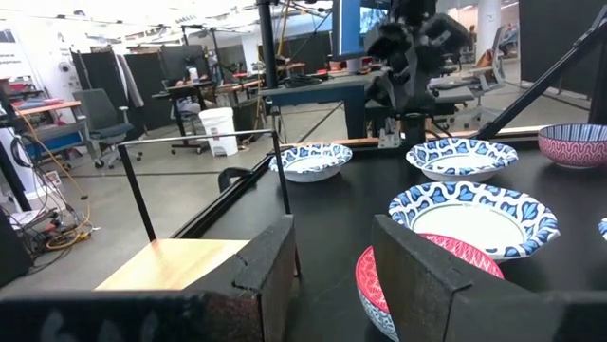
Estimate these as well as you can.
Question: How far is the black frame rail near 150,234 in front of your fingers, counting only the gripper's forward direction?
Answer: 10.4in

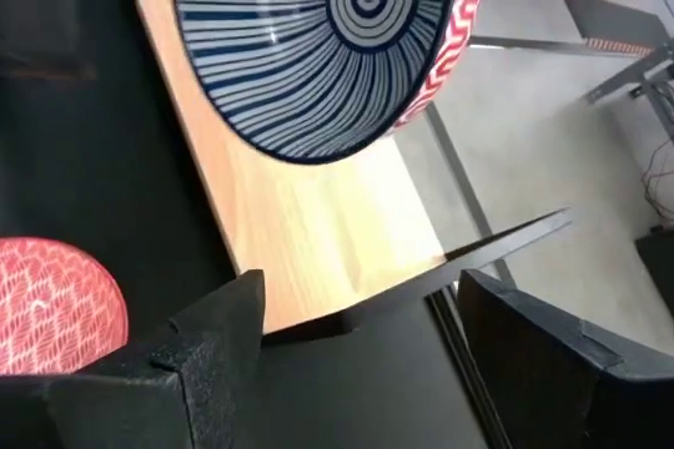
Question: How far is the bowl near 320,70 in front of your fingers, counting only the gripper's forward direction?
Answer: 3.6in

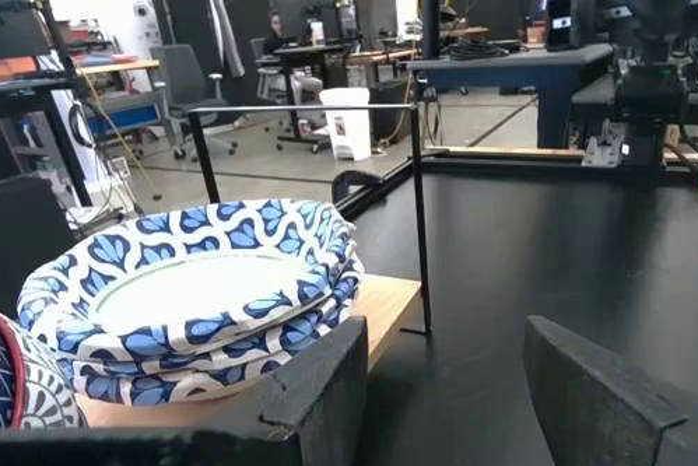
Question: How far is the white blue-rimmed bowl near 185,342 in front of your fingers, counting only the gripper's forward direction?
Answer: 3.3in

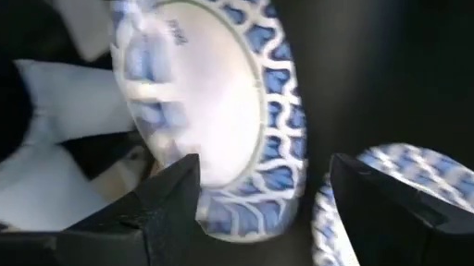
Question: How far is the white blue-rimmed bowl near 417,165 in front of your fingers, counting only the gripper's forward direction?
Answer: 7.3in

